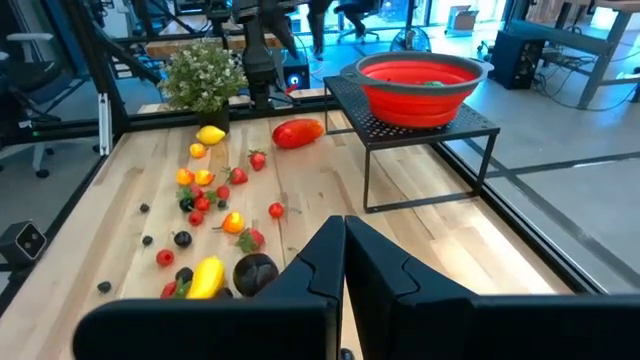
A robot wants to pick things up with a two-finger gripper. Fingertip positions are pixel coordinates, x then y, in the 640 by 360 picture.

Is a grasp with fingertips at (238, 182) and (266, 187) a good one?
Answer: No

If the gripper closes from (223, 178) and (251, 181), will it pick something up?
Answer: Yes

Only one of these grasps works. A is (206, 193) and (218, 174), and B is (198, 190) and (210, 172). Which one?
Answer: B

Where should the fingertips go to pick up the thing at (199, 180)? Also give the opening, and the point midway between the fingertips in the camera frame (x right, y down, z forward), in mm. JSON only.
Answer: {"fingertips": [[174, 179], [217, 181]], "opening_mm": 87, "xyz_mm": [-236, 2, 632]}

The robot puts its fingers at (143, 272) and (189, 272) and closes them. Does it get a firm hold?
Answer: No

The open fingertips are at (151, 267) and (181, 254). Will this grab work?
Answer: Yes

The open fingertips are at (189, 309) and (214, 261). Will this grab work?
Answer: Yes

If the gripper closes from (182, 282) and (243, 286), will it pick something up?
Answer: No

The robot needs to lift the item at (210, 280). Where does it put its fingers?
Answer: [[166, 313], [194, 262]]

